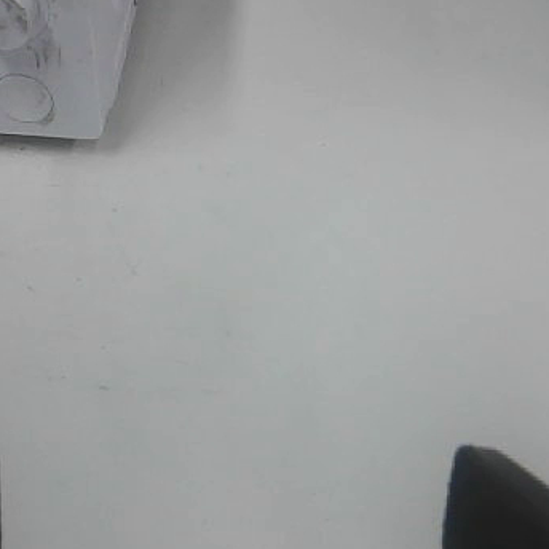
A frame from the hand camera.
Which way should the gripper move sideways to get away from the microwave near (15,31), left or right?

right

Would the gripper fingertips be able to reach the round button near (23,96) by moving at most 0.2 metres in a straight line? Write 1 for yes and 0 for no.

0

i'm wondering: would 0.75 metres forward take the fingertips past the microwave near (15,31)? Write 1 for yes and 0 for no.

1

